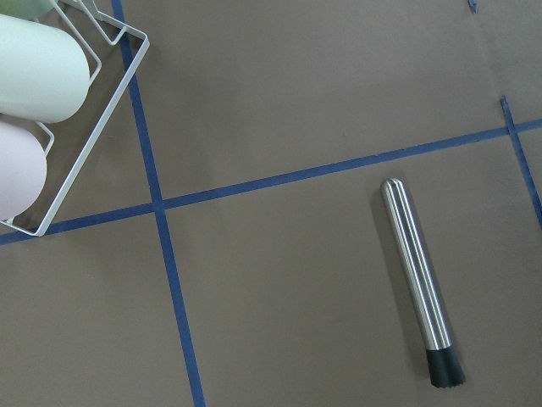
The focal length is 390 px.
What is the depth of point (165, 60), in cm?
41.1
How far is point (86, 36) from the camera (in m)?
0.403
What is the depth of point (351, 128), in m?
0.425
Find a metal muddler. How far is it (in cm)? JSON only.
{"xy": [445, 369], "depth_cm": 37.6}
